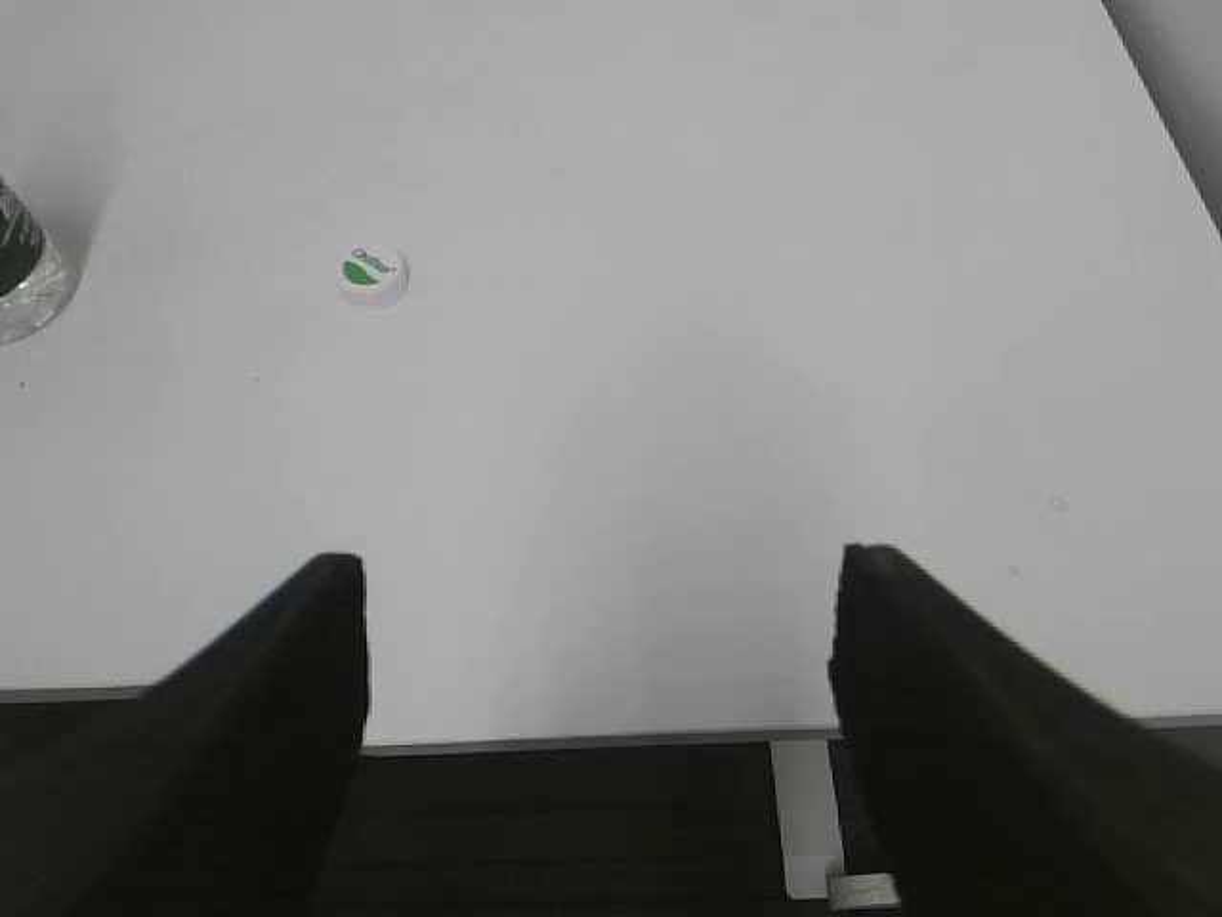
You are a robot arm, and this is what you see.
Input: With a horizontal ruler's zero at the left edge of the photo, which has the smaller reading, the white cap seen at (371, 277) or the bottle seen at (35, 277)?
Output: The bottle.
Input: For the white cap seen at (371, 277) to have a larger x coordinate than the bottle seen at (35, 277), which way must the x-axis increase across the image: right or left?
Output: Right.
